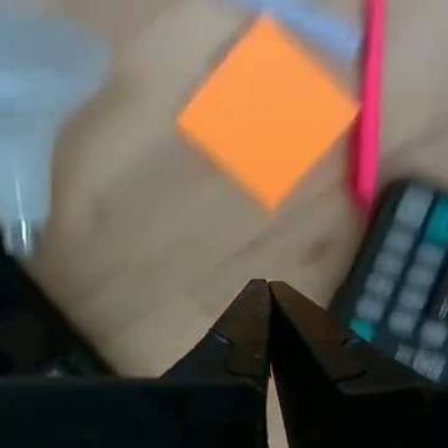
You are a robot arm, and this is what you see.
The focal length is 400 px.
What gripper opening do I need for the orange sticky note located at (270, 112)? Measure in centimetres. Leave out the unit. 7.5
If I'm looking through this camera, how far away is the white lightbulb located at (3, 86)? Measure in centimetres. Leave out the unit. 21.2
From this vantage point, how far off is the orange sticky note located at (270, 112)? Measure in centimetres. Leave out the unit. 22.1
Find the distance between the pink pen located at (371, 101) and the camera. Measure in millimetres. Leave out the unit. 222
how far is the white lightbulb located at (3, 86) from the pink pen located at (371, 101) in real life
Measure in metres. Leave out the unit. 0.199
